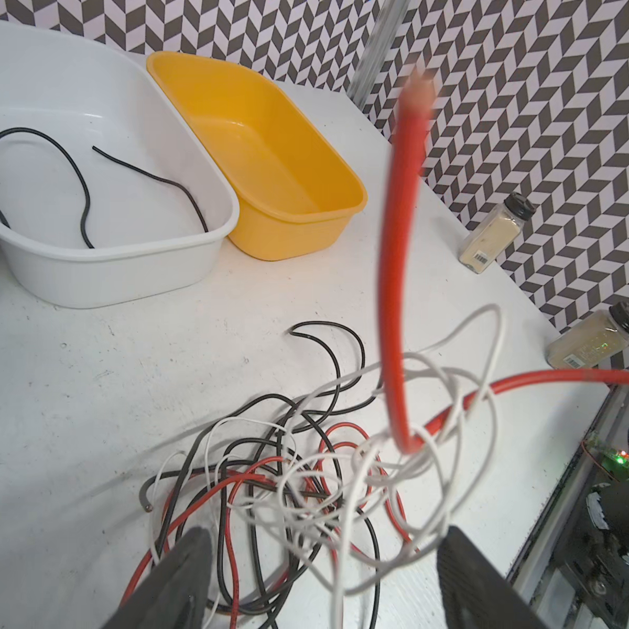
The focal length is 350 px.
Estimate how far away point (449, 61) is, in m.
0.620
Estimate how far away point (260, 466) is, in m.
0.246
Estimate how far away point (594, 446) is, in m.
0.422
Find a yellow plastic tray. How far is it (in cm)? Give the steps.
Location: (301, 193)
Opposite edges: (223, 61), (315, 250)
Apparent size = √((315 - 223)² + (250 - 61)²) = 210 px
Physical size ≈ 26.4 cm
Distance from the camera = focal length × physical size / apparent size = 350 × 26.4 / 210 = 44.0 cm
